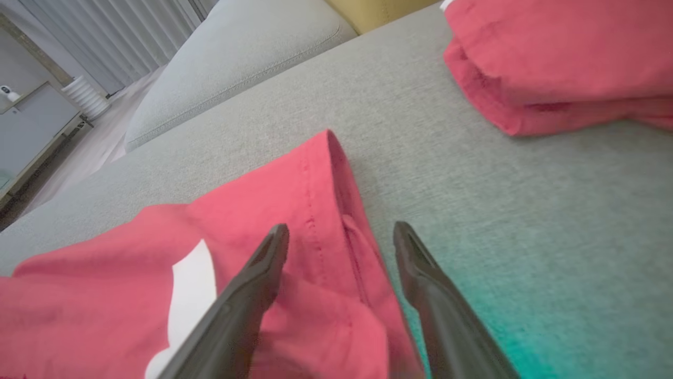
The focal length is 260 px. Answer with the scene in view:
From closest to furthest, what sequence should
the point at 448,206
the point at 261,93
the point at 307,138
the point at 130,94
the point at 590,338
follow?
the point at 590,338 → the point at 448,206 → the point at 307,138 → the point at 261,93 → the point at 130,94

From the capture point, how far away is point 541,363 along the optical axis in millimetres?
78

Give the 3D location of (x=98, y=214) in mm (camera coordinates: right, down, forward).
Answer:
(-222, 4, 234)

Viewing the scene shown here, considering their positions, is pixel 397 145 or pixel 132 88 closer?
pixel 397 145

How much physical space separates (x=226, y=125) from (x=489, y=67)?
220 mm

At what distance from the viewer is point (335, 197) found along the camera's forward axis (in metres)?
0.11

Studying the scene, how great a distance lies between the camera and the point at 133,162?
294 mm

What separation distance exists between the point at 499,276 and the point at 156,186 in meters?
0.25

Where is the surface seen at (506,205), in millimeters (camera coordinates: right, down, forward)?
(71, -2, 108)

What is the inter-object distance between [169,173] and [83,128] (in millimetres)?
3532

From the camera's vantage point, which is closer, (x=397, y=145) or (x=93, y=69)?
(x=397, y=145)

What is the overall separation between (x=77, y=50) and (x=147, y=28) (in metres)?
0.91

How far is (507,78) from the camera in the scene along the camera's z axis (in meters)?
0.11

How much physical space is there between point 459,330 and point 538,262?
54 mm

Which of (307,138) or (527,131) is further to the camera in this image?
(307,138)

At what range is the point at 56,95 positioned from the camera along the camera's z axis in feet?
7.20

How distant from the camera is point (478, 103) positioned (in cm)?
14.1

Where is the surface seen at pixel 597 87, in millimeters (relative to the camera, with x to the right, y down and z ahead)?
(101, -48, 95)

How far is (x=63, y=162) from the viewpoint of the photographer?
206.8 cm

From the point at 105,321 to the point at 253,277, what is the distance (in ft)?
0.34

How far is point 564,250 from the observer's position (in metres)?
0.09

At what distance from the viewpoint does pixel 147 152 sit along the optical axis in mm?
298

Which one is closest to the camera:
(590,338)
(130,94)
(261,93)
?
(590,338)
